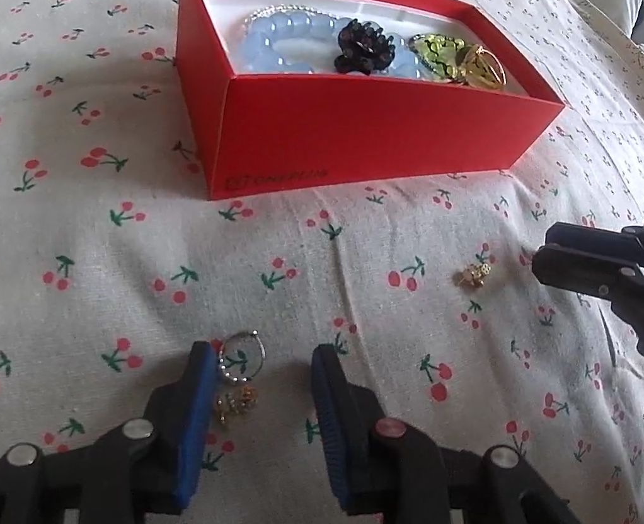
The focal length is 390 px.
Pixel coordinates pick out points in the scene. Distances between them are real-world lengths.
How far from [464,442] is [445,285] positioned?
62 mm

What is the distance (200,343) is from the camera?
0.343 ft

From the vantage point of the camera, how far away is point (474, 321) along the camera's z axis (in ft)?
0.49

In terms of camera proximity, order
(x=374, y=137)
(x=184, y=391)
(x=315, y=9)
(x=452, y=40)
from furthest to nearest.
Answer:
(x=452, y=40)
(x=315, y=9)
(x=374, y=137)
(x=184, y=391)

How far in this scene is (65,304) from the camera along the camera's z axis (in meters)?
0.10

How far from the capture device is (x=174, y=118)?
14.6cm

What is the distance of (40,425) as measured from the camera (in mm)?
84

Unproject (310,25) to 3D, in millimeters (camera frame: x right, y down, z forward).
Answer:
(-1, -100, 144)

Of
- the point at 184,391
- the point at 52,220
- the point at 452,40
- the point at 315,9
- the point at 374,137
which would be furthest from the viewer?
the point at 452,40

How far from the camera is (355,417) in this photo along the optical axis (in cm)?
8.2

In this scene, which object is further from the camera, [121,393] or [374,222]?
[374,222]

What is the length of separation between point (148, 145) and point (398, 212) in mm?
104

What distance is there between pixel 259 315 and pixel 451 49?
0.17 meters

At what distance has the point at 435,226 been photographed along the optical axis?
6.39 inches

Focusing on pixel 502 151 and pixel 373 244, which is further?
pixel 502 151

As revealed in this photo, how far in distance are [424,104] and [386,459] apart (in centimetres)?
11.6

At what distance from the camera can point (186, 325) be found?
0.11m

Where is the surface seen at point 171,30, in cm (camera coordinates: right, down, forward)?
(-7.7, -12.7, 17.3)

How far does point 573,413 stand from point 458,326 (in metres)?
0.08

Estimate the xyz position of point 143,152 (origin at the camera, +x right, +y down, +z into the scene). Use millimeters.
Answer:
(-67, -42, 133)

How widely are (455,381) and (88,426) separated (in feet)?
0.41

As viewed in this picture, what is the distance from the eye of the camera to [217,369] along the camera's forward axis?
0.10 metres
